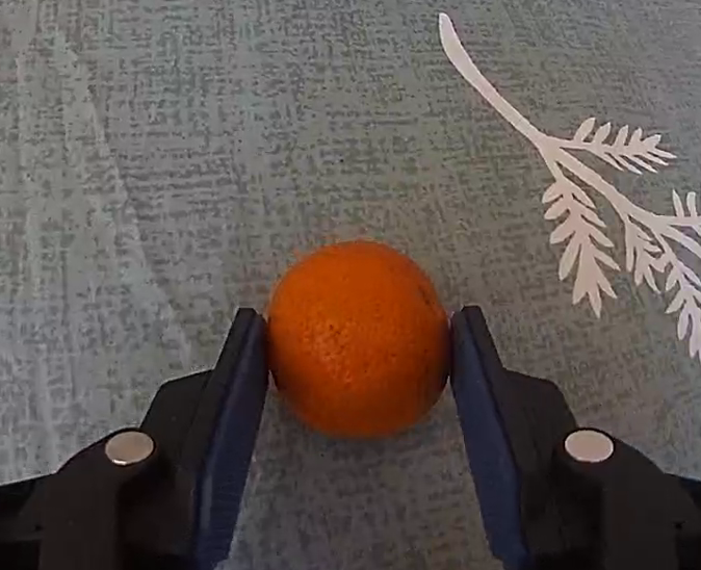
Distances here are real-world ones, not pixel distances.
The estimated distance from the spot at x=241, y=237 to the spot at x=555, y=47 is 136 mm.
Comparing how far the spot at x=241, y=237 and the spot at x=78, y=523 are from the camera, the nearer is the spot at x=78, y=523.
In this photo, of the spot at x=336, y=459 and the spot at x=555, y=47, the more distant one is the spot at x=555, y=47.
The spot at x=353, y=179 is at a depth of 163 mm.
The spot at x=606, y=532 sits 67 mm from the camera.
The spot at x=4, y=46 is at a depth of 150 mm.
